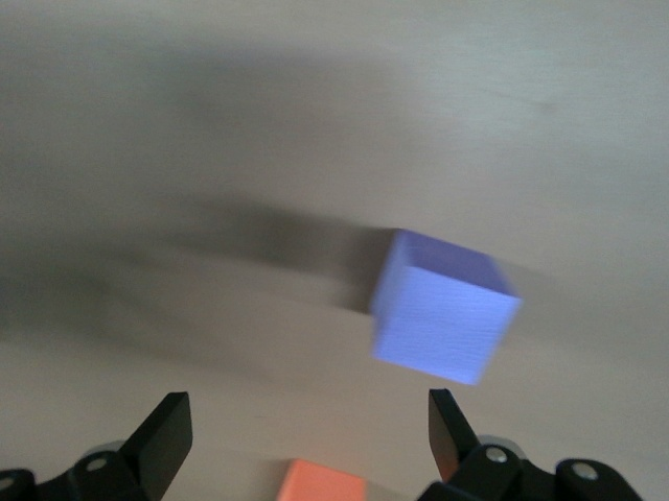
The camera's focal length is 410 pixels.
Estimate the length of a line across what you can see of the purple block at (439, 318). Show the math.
Real size ≈ 7.9 cm
Edge pixels: (423, 371), (462, 248)
Apparent size = sqrt((462 - 423)^2 + (371 - 248)^2) = 129 px
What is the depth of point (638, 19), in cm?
20.6
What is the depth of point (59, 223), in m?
0.282
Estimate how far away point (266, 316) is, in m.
0.297
